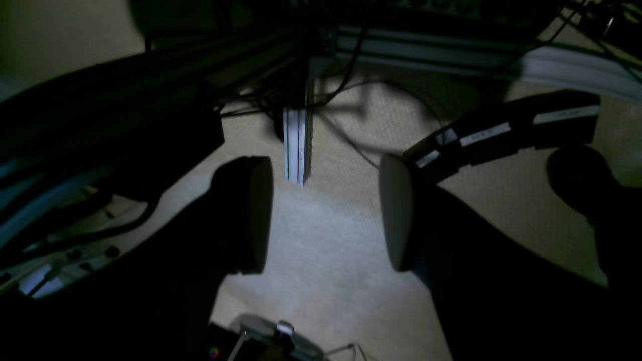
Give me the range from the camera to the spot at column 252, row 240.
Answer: From where the picture was taken, the spot at column 252, row 240 is about 8.5 centimeters away.
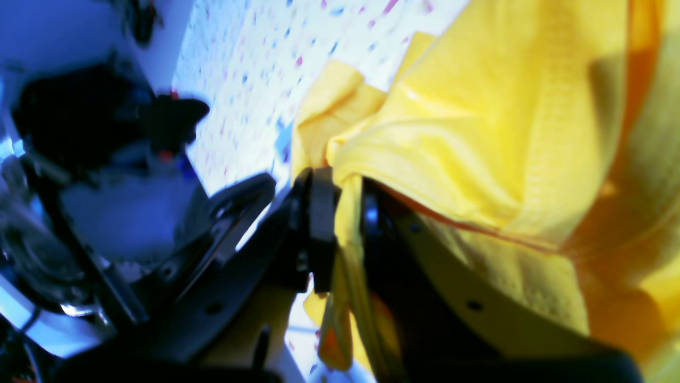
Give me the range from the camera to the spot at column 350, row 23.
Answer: From where the picture was taken, the spot at column 350, row 23 is about 26.4 centimeters away.
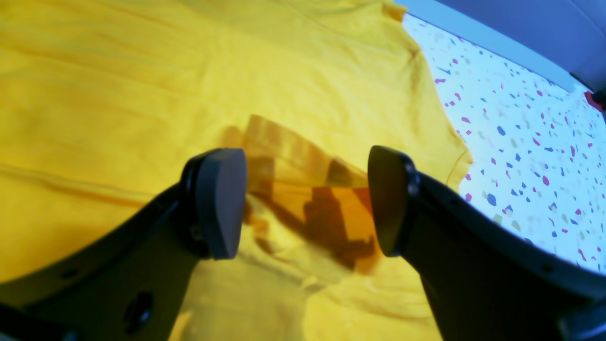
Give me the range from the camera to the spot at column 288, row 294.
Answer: From where the picture was taken, the spot at column 288, row 294 is about 18.0 centimeters away.
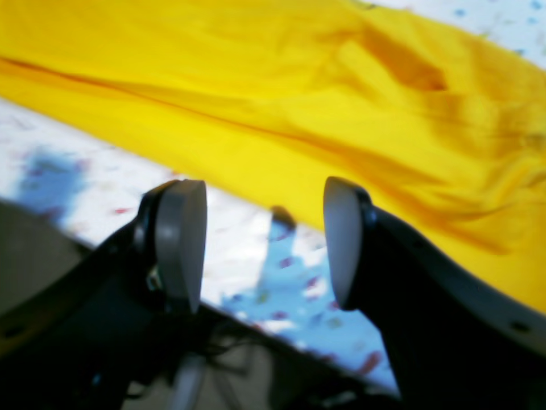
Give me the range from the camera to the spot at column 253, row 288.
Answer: From where the picture was taken, the spot at column 253, row 288 is about 25.5 centimeters away.
